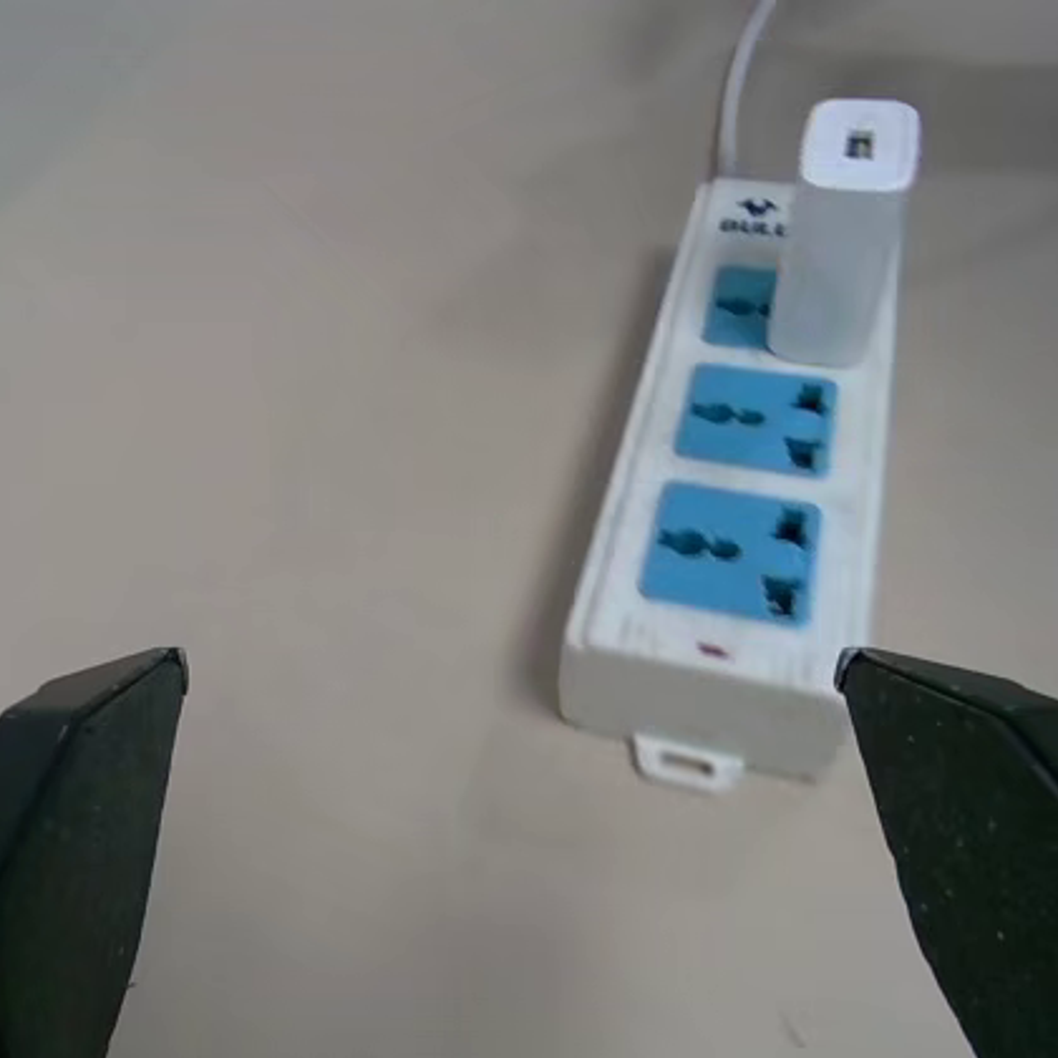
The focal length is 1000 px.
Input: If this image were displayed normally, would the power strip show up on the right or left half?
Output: right
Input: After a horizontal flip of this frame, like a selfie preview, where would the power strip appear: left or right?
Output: left
